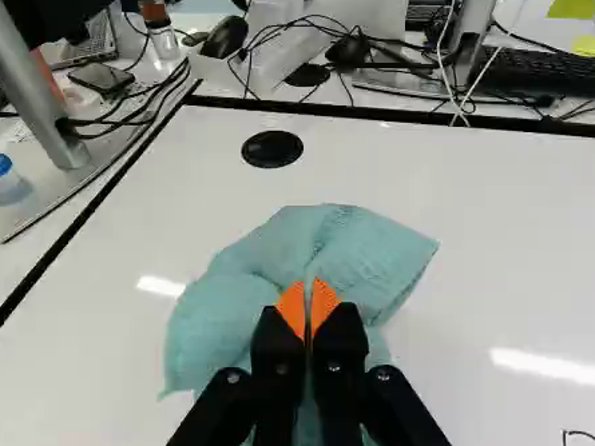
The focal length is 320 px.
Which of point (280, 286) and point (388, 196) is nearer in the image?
point (280, 286)

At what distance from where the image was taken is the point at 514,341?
262 millimetres

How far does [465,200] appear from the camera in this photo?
0.373 metres

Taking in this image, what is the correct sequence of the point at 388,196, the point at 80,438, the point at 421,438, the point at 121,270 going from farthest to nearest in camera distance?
the point at 388,196, the point at 121,270, the point at 80,438, the point at 421,438

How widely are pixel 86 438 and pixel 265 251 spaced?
0.642 feet

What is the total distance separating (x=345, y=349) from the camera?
5.02 inches

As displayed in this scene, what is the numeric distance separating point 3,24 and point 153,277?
0.325m

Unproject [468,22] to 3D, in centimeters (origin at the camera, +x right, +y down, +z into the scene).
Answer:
(23.9, -28.0, 45.0)

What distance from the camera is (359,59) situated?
582mm

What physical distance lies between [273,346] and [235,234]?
0.242 meters

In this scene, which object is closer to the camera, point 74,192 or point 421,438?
point 421,438

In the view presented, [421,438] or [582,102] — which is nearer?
[421,438]

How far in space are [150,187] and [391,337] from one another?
0.337 meters

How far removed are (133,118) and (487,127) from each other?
0.593 meters

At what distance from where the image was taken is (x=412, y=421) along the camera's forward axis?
0.328 feet

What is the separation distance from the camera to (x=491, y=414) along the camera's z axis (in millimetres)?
227

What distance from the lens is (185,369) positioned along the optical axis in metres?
0.179

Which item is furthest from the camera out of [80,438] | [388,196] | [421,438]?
[388,196]

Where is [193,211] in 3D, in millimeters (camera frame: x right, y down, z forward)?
(-123, -13, 383)

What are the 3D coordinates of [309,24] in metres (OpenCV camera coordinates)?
(0.022, -0.356, 0.592)

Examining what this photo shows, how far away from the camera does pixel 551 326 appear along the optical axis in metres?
0.269

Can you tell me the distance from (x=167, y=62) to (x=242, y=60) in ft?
1.122

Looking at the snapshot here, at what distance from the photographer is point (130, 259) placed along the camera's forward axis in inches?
13.31
